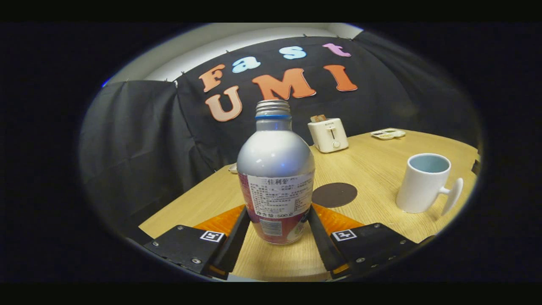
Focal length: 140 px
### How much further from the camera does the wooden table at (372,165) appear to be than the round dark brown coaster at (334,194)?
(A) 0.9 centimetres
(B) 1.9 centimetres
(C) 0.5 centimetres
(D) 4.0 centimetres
D

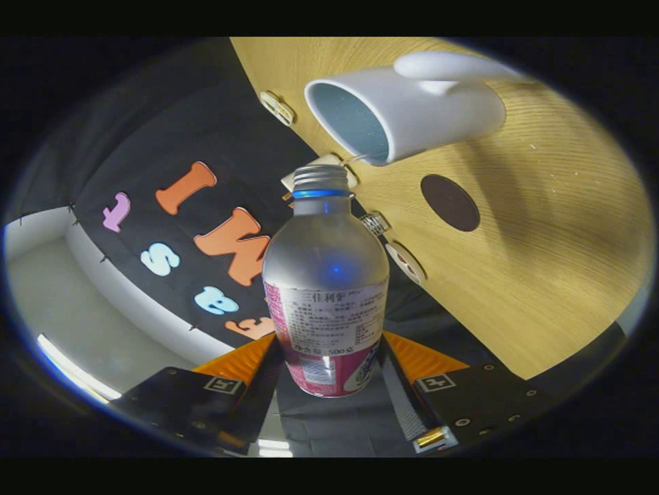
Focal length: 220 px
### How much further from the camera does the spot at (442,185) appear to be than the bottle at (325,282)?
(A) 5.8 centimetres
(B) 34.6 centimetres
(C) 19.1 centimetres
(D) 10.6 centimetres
D

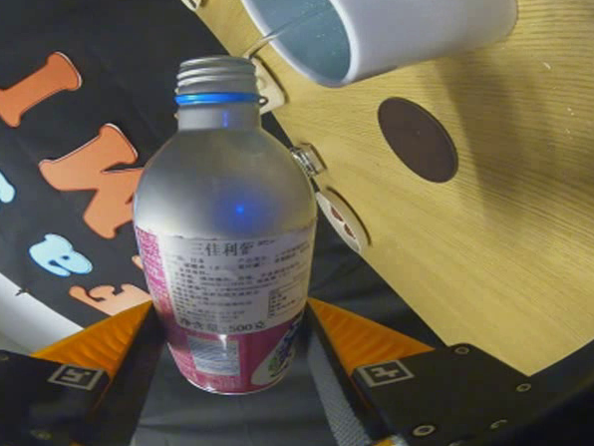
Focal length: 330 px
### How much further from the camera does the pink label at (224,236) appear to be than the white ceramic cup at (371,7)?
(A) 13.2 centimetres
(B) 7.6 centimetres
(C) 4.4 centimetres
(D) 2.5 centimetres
D

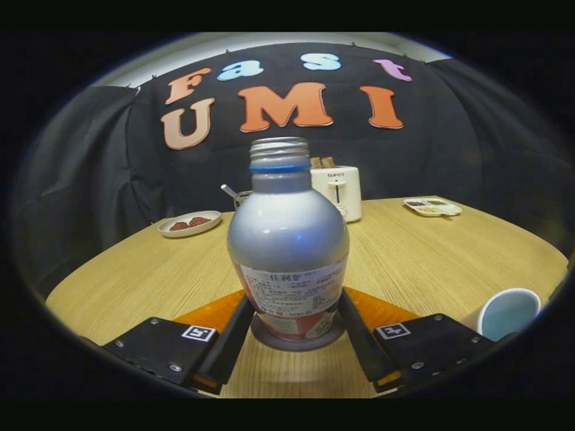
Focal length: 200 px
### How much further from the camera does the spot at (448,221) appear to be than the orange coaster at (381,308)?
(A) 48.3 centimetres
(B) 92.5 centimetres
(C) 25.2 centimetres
C

